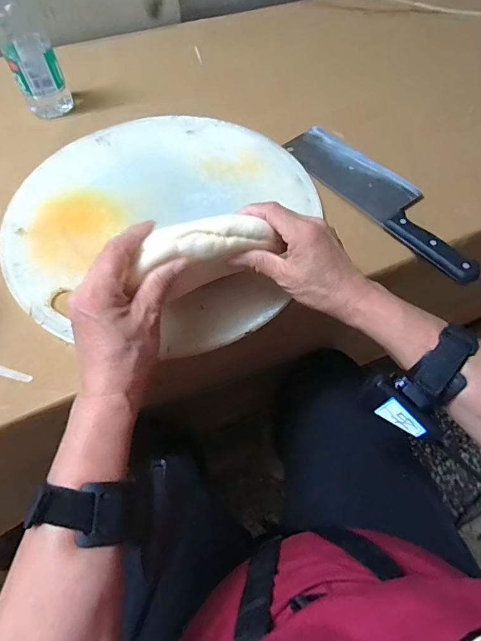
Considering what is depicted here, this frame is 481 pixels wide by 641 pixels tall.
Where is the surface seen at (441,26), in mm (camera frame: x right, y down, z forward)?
(360, -527, 676)

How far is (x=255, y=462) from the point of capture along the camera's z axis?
24.42 inches

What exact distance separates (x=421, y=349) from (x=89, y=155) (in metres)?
0.448

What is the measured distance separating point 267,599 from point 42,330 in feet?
0.992

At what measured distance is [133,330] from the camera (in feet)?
0.974

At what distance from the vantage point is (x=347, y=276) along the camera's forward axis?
1.116 ft

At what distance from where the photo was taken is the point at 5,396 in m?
0.375

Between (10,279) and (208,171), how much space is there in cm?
24.9

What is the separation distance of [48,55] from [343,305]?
49.7cm

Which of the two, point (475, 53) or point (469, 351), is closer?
point (469, 351)

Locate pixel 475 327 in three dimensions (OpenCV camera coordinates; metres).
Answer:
(0.638, 0.015, 1.069)

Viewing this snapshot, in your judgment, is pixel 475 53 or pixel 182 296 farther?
pixel 475 53

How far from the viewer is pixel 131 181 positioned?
0.486 m

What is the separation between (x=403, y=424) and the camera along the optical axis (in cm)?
34.7

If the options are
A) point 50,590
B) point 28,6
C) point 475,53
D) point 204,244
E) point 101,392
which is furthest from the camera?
point 475,53

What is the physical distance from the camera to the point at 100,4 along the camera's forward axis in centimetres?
65.2

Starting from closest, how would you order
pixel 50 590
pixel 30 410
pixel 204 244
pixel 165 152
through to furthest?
pixel 50 590 < pixel 204 244 < pixel 30 410 < pixel 165 152

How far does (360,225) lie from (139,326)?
11.36 inches

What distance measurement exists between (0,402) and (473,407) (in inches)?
15.35

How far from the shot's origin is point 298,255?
0.331m

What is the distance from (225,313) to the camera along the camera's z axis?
1.304 ft

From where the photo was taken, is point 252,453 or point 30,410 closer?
point 30,410

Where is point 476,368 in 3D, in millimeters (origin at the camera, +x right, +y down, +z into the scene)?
(180, 35, 301)
